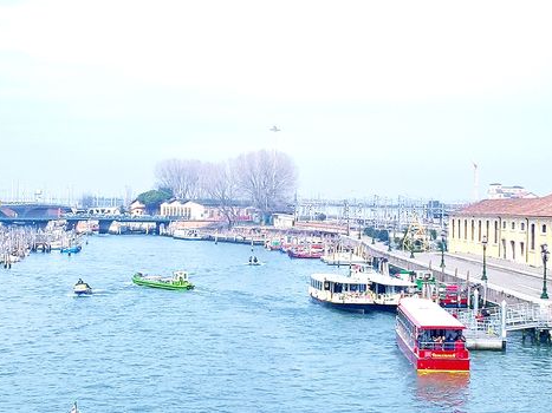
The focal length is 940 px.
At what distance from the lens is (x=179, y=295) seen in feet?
222

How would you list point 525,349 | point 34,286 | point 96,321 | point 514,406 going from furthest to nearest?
point 34,286 → point 96,321 → point 525,349 → point 514,406

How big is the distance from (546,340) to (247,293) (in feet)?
97.9

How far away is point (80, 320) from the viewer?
177ft

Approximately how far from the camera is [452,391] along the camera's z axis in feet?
114

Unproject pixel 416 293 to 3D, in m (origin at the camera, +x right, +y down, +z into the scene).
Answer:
(8.77, 5.41, 58.78)

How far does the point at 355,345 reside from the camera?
148 feet

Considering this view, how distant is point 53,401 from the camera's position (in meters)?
33.7

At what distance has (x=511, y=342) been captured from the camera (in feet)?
143

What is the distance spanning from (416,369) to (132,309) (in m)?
25.9

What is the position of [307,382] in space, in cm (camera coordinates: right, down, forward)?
(124, 689, 3680)

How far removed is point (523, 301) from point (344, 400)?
15554mm

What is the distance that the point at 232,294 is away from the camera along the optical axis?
6871 centimetres

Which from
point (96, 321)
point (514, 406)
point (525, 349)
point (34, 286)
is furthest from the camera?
point (34, 286)

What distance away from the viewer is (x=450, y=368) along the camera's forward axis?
3723cm

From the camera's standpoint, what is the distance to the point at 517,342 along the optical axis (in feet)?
143

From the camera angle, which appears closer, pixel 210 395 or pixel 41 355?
pixel 210 395

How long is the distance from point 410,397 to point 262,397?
5.38 meters

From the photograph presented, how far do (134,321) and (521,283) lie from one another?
73.4 ft

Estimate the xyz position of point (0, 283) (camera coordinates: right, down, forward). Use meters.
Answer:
(-21.91, 6.16, 75.29)

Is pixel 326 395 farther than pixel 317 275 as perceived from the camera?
No

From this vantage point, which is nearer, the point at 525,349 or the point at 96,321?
the point at 525,349

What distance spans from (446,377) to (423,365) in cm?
104
